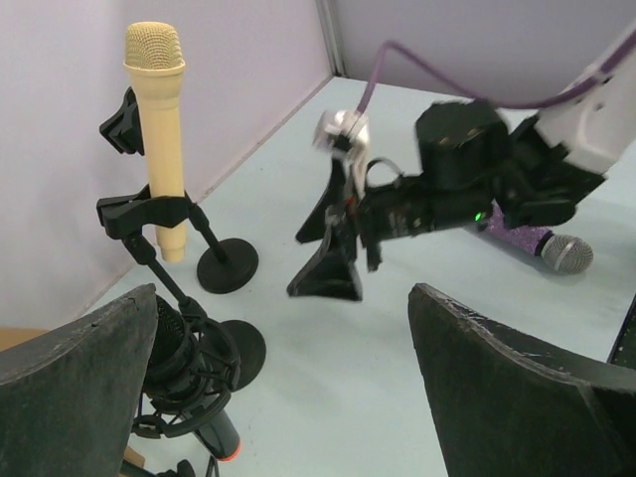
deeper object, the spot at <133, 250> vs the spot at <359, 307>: spot at <359, 307>
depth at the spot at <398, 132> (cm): 86
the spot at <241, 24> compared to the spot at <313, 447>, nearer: spot at <313, 447>
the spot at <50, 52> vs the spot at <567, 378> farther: spot at <50, 52>
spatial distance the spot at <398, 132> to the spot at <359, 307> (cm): 40
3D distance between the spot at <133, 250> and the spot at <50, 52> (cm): 38
